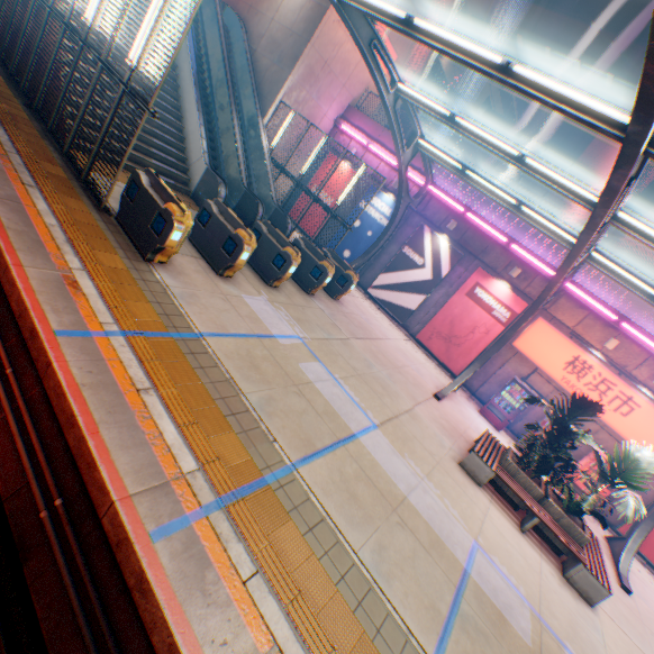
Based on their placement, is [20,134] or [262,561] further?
[20,134]

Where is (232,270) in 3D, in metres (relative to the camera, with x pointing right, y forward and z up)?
(-2.51, 9.63, 1.52)

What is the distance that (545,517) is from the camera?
8773 mm

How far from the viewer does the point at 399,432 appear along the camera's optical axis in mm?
8915

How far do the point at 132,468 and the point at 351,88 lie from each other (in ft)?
69.8

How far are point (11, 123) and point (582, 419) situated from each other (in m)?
16.5

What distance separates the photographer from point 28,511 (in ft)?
13.6

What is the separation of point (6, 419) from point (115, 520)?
7.43 ft

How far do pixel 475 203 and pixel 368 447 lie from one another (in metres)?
13.4

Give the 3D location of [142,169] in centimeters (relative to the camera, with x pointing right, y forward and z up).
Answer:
(-587, 1158, 504)

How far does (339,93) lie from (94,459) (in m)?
20.8

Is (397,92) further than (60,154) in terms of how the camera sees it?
Yes

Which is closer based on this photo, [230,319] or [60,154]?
[230,319]

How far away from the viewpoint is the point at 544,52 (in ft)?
60.6

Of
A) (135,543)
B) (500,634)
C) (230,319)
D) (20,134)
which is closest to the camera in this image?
(135,543)

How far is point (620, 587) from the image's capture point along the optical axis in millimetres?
9919

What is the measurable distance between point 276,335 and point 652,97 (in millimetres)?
7480

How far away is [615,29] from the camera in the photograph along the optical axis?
13.2m

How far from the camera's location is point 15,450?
447cm

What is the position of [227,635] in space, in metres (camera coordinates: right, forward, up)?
(-0.93, 3.43, -2.90)

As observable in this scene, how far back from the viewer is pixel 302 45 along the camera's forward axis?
16.4m

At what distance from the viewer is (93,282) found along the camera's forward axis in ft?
20.4

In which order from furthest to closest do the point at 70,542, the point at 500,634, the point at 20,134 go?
1. the point at 20,134
2. the point at 500,634
3. the point at 70,542
